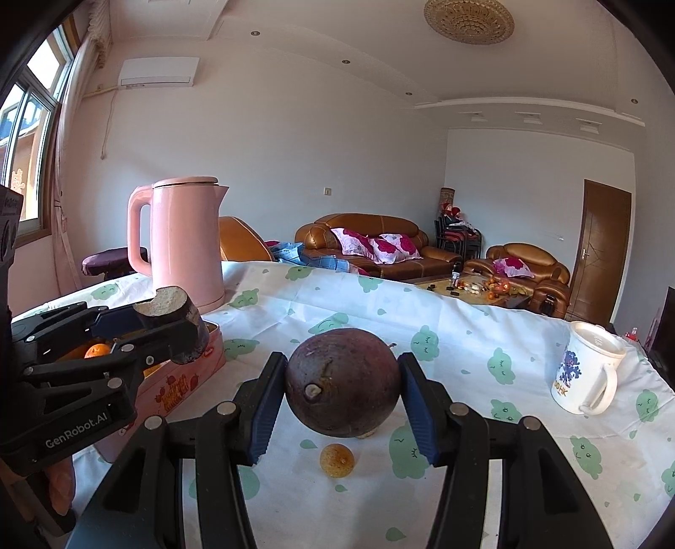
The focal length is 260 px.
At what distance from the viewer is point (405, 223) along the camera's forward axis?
347.8cm

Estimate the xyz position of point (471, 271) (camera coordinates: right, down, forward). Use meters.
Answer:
(1.689, -0.255, 3.055)

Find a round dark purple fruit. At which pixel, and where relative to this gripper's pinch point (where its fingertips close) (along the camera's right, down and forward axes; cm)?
(343,382), offset (0.0, -0.4, -4.0)

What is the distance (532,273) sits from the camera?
8.814 feet

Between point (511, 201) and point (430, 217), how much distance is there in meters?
1.478

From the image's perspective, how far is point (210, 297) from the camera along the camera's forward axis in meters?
0.408

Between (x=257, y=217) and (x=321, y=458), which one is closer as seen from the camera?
(x=321, y=458)

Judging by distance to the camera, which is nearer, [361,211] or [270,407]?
[270,407]

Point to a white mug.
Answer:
[584,372]

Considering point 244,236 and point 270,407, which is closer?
point 270,407

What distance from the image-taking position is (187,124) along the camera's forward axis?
1.733m

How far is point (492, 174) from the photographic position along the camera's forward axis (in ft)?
11.321

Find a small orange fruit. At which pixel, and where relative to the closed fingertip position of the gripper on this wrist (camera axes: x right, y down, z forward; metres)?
[336,460], offset (-0.004, 0.084, 0.027)

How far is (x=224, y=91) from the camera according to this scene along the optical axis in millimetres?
1808

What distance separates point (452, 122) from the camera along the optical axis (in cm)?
350.9

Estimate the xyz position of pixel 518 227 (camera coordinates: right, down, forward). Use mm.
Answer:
(2773, -992, 3269)

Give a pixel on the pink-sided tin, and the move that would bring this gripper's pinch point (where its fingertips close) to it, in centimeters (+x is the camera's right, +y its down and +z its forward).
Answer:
(182,380), offset (-15.5, 5.1, 7.8)

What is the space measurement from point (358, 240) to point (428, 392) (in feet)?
8.330

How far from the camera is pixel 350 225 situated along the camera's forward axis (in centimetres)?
289.0

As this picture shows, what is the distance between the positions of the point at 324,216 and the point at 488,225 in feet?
8.954

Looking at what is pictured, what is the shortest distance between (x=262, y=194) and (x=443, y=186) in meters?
3.368
